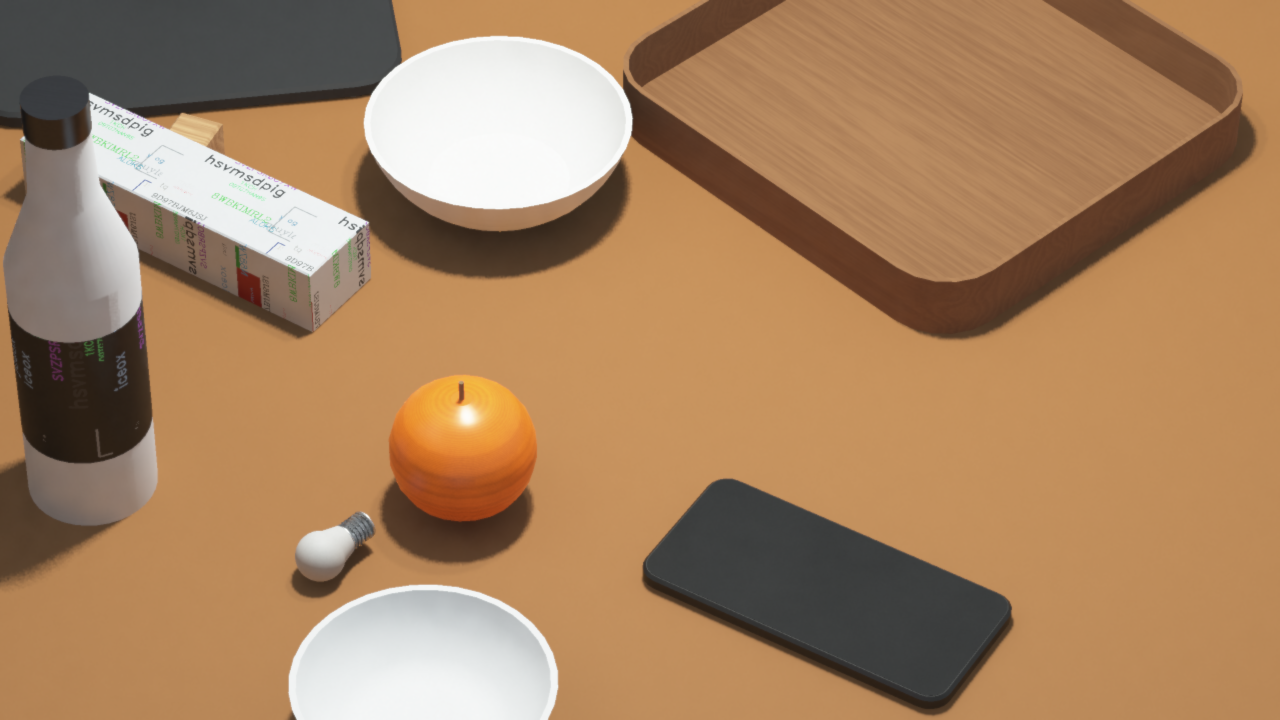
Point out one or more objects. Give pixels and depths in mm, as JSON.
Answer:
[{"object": "phone", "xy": [828, 592], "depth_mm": 2054}, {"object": "bowl", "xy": [498, 131], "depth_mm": 2293}]

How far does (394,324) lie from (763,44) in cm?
28.0

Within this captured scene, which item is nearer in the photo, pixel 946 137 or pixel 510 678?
pixel 510 678

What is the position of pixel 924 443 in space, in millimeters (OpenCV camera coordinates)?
(134, 39, 2138)

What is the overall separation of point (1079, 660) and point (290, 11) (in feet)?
1.924

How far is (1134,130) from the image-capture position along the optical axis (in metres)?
2.302

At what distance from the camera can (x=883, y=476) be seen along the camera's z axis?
212.1cm

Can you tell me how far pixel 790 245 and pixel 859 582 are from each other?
0.239 m

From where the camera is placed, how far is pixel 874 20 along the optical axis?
236.5 cm

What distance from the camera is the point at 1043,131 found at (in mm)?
2300

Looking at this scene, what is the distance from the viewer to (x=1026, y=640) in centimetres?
204.5

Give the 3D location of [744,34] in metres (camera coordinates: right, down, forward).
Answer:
(0.054, -0.169, 2.355)

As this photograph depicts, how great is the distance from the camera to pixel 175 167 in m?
2.221

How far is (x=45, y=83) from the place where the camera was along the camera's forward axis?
1.964 meters

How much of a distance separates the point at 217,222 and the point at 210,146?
8.2 centimetres

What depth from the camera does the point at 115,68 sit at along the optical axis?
2319 mm

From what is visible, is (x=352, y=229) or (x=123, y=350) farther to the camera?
(x=352, y=229)
